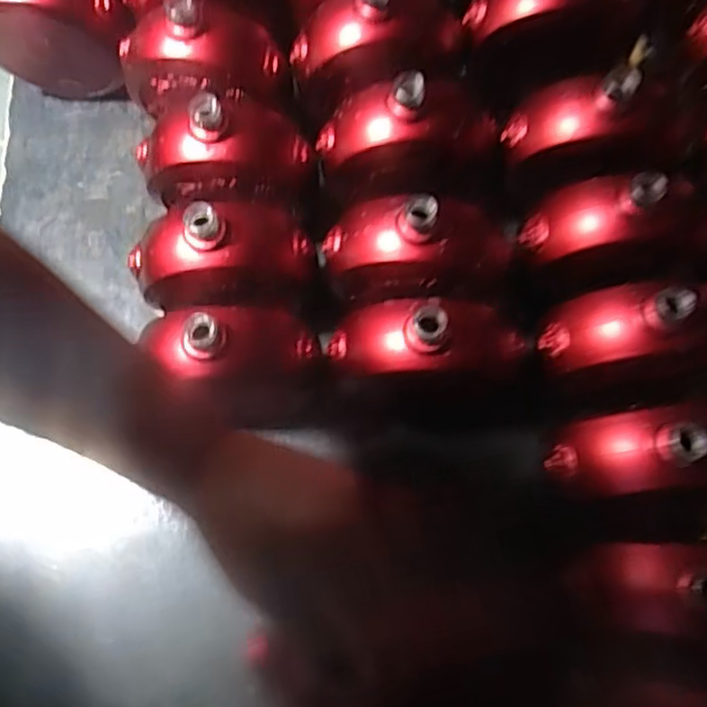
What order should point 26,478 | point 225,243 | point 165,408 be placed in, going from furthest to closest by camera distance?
point 26,478
point 225,243
point 165,408

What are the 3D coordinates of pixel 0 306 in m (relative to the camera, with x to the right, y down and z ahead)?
(-0.147, -0.020, 0.291)

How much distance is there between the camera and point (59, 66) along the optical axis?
629mm

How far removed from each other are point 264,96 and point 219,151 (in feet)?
0.281

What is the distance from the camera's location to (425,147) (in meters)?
0.518

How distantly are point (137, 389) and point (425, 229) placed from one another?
0.753 feet

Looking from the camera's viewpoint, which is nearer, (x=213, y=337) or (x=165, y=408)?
(x=165, y=408)

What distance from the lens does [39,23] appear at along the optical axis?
0.586 m

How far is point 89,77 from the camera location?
2.106 ft

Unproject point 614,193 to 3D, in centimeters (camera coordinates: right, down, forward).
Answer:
(18.0, -11.0, 48.1)

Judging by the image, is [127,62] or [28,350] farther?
[127,62]

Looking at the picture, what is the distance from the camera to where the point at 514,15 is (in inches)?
21.56

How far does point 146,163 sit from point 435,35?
24.8 centimetres

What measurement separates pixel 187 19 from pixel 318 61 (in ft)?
0.346

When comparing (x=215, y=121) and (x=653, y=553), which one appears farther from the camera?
(x=215, y=121)

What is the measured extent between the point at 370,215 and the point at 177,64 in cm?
20.3

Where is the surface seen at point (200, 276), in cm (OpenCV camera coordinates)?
(-11.0, -5.5, 50.1)

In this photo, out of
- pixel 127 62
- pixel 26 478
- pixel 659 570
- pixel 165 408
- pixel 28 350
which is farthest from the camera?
pixel 26 478

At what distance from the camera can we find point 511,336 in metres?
0.488

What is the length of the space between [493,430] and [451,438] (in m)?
0.035

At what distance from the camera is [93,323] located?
31.3 centimetres

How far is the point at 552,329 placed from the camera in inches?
19.23

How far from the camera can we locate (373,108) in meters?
0.518
